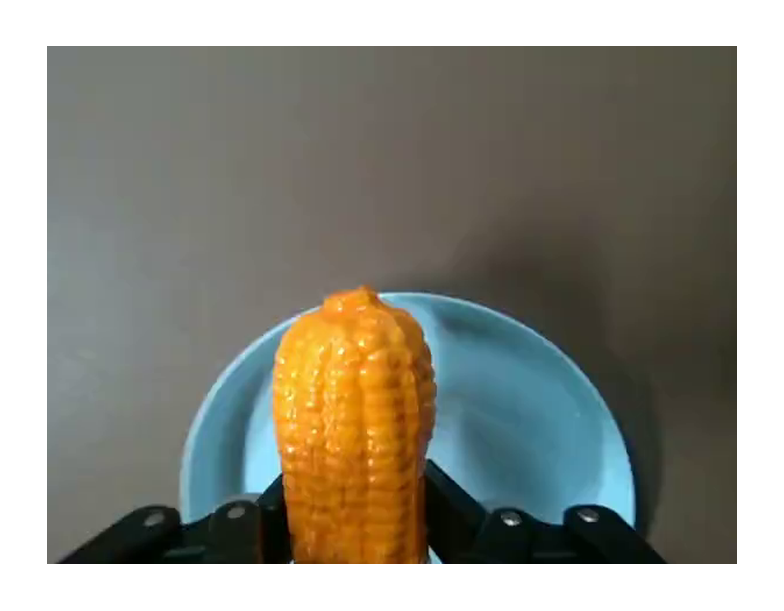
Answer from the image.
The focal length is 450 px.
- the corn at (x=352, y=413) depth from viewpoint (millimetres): 101
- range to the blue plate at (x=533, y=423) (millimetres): 201
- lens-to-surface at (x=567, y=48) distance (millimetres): 180
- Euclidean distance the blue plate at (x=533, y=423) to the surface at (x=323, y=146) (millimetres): 153
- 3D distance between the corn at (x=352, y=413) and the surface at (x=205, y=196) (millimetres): 145
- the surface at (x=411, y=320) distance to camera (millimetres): 119
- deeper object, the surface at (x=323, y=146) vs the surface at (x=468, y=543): surface at (x=323, y=146)
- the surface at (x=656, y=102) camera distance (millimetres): 181
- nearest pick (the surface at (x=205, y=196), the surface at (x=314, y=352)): surface at (x=314, y=352)
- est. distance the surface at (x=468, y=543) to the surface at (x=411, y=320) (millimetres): 54
